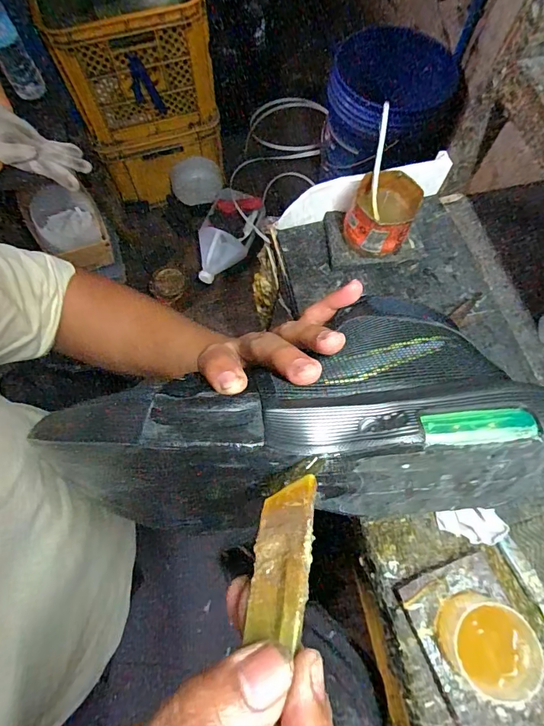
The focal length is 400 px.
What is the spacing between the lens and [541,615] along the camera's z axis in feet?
1.32

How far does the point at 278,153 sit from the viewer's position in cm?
124.2

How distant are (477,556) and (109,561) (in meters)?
0.36

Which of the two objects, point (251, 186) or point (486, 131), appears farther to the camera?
point (251, 186)

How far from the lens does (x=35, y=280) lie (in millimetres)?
353

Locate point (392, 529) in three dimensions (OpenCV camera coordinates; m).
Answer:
(0.124, 0.170, 0.433)

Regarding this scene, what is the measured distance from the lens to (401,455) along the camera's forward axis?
19.1cm

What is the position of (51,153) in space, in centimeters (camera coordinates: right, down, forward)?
(-39.4, -37.6, 67.8)

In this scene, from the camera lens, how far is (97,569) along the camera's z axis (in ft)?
1.25

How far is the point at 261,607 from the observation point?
5.92 inches

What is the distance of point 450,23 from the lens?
868mm

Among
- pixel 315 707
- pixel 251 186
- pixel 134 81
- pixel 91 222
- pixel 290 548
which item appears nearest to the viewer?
pixel 315 707

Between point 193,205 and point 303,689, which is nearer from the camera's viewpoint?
point 303,689

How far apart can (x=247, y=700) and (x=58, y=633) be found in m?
0.28

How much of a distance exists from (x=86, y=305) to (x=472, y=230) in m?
0.52

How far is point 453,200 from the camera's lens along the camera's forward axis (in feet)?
1.89

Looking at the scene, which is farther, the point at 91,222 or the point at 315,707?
the point at 91,222

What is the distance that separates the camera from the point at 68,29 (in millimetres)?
781

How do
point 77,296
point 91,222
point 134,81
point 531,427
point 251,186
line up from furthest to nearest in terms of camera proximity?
1. point 251,186
2. point 91,222
3. point 134,81
4. point 77,296
5. point 531,427

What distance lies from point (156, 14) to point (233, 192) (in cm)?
46.6

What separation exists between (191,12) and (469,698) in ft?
3.94

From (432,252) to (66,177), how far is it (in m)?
0.62

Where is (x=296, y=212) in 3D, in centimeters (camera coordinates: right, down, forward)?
(3.3, -20.6, 53.1)
